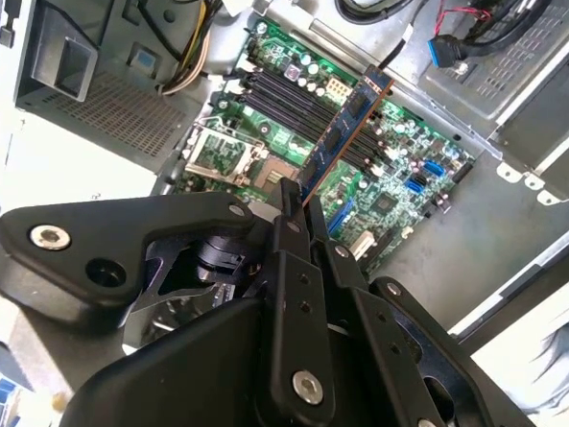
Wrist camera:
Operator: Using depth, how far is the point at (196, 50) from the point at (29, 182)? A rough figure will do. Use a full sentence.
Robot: Taking depth into account, the point at (196, 50) and the point at (29, 182) are 17cm apart.
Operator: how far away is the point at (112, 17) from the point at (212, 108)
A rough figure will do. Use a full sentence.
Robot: Measured point to point, the point at (212, 108) and the point at (112, 17) are 11cm apart.
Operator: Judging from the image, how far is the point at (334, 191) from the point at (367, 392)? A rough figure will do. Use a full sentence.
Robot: The point at (334, 191) and the point at (367, 392) are 32cm apart.
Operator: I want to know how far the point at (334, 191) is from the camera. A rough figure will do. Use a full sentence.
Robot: The distance between the camera and the point at (334, 191) comes out to 39cm.
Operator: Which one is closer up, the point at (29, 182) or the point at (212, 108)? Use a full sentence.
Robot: Comparing how far the point at (29, 182) and the point at (212, 108) are from the camera, the nearer is the point at (29, 182).
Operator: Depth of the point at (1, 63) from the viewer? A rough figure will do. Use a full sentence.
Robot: In camera coordinates, the point at (1, 63) has a depth of 18cm.
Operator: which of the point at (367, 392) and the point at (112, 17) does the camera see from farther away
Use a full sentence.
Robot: As for the point at (367, 392) and the point at (112, 17), the farther away is the point at (112, 17).
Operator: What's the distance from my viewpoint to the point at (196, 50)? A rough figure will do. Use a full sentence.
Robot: The estimated depth of the point at (196, 50) from the camera is 32cm.
